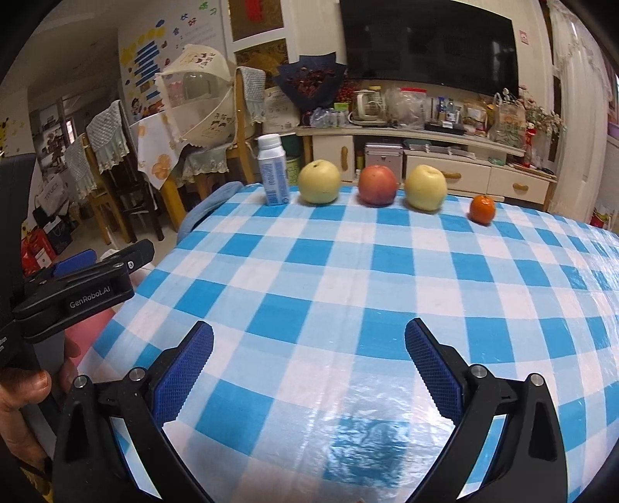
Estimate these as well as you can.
**distance from camera to the upright bottle located at (274, 175), in cm?**
41.5

**The surface at (191, 188) from the upright bottle located at (274, 175), distance, in cm?**
146.9

**The surface at (368, 70) is how far from the camera, in cm?**
114.7

**distance from the surface at (117, 172) to the surface at (368, 70), in cm?**
173.5

**the surface at (389, 354) vs the surface at (396, 112), which is further away**
surface at (396, 112)

**How far does the camera sit from the surface at (431, 265), in cm?**
27.7

**distance camera the surface at (300, 283)
In cm, please.**
27.9

